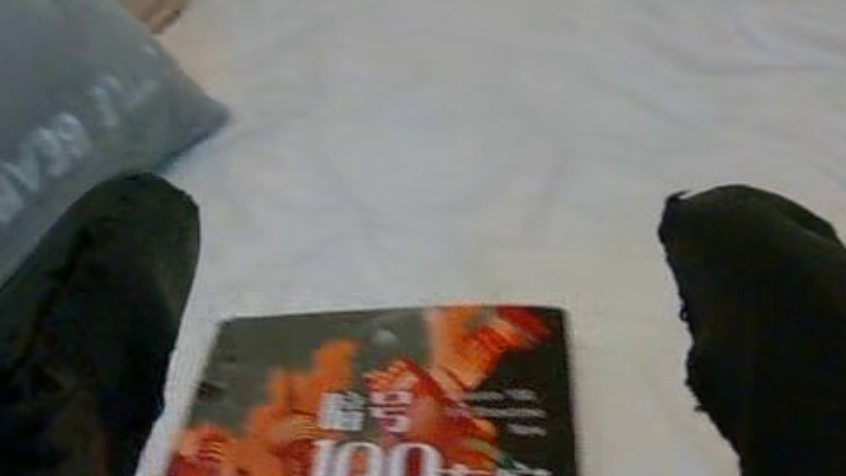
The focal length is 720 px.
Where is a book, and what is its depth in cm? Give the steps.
Location: (367, 441)
Endpoints: (178, 439), (573, 439)
Size in pixels = 573 - 178 = 395 px
True size ≈ 14.5 cm
Depth = focal length · true size / size in pixels = 720 · 14.5 / 395 = 26.4 cm
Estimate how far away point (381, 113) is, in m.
0.463
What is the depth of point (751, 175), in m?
0.358
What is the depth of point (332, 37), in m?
0.560
